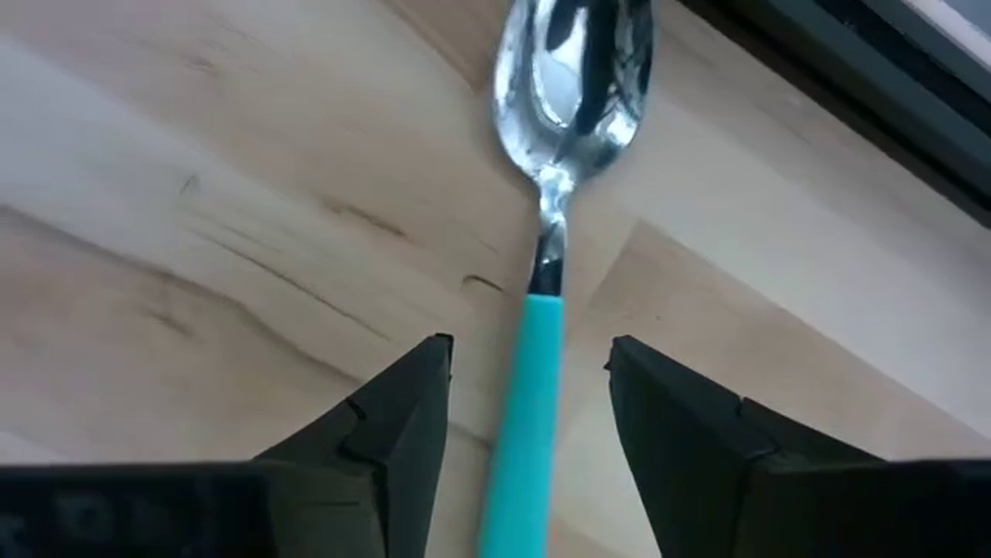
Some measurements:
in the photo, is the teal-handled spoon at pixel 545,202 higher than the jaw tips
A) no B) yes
B) yes
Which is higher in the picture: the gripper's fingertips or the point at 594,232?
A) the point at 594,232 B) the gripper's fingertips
A) the point at 594,232
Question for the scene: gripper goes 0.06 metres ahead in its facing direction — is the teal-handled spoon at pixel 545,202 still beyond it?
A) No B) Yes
A) No
